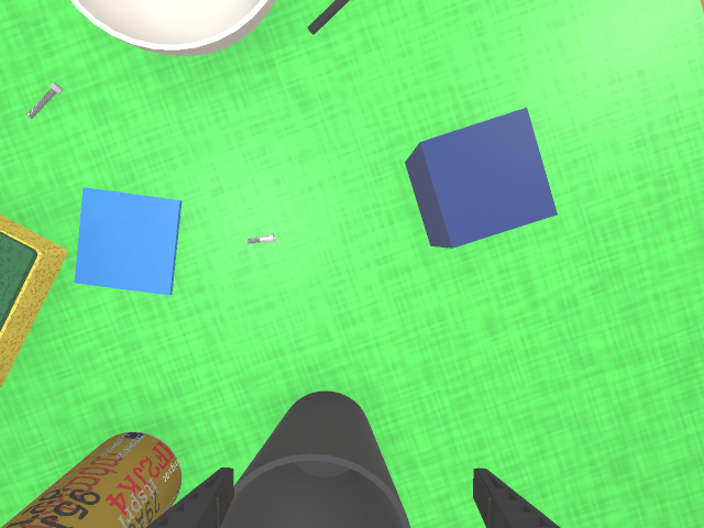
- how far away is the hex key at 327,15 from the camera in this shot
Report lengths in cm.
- About 26.6 cm
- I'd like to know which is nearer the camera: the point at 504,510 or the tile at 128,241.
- The point at 504,510
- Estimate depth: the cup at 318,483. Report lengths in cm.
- About 28.2 cm
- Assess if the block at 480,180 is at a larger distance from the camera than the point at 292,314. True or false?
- False
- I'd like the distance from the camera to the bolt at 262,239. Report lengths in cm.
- About 27.6 cm
